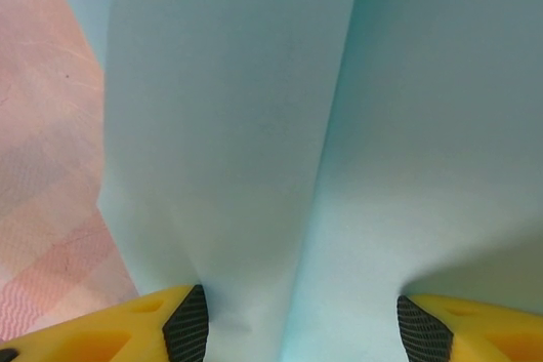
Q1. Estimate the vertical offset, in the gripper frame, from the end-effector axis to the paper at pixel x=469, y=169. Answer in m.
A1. up by 0.043

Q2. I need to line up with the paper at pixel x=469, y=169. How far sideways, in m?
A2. right by 0.024

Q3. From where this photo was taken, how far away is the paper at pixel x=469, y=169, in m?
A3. 0.062

